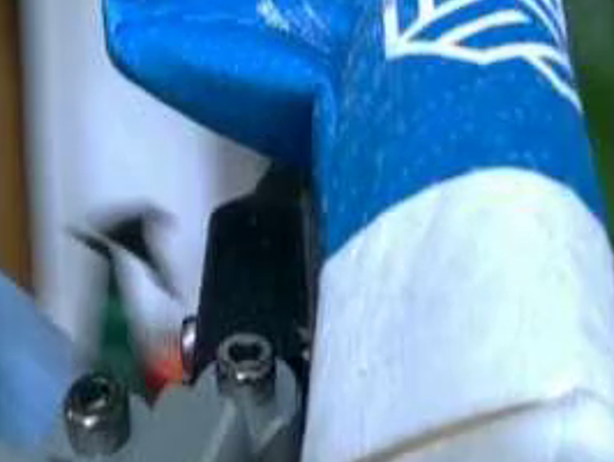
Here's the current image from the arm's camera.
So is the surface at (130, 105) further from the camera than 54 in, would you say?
nope
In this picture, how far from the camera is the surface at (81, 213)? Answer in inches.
30.9 in or so.
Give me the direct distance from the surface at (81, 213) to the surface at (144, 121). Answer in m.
My estimate is 0.107 m.
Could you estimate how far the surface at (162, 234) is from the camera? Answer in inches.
It's roughly 30.2 in from the lens.
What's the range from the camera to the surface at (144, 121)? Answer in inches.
The depth is 29.6 in.
